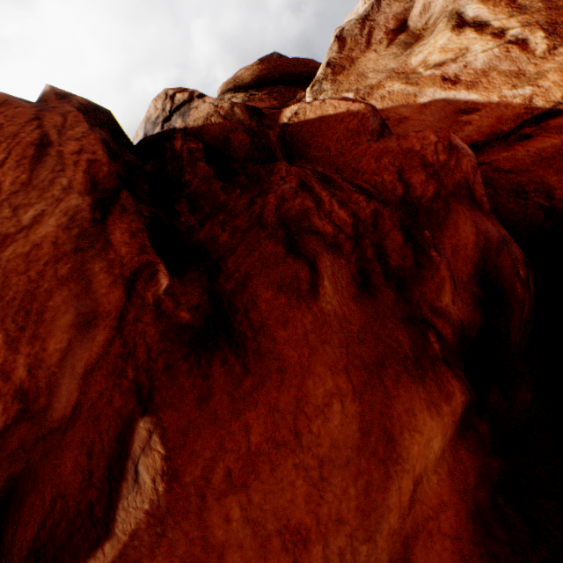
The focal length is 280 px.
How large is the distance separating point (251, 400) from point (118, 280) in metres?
1.70

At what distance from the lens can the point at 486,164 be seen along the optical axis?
21.6 feet

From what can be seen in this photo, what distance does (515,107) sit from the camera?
674 cm

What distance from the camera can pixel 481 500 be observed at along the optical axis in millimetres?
2414

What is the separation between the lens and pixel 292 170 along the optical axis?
4473 millimetres

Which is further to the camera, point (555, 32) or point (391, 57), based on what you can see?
point (391, 57)

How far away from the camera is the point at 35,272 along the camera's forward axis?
2.53 m

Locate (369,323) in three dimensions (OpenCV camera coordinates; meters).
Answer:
(0.89, 0.42, 2.85)

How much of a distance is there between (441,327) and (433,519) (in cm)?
177

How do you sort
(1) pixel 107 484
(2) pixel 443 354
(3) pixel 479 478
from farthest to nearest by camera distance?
(2) pixel 443 354
(3) pixel 479 478
(1) pixel 107 484

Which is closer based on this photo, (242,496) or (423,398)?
(242,496)

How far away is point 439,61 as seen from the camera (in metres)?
7.56

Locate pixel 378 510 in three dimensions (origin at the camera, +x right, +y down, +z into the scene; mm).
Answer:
(674, 1590, 1953)

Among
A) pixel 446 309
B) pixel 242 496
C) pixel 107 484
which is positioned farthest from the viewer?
pixel 446 309

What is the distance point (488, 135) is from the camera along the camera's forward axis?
22.7 feet

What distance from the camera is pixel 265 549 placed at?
1.69 metres

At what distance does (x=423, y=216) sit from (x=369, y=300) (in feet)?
5.40

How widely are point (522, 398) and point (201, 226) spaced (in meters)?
4.47

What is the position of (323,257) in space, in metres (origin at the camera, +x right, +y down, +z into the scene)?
(0.45, -0.26, 3.03)

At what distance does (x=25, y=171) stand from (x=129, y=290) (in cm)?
177

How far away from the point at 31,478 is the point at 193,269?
2.15 meters

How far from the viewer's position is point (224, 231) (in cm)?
368
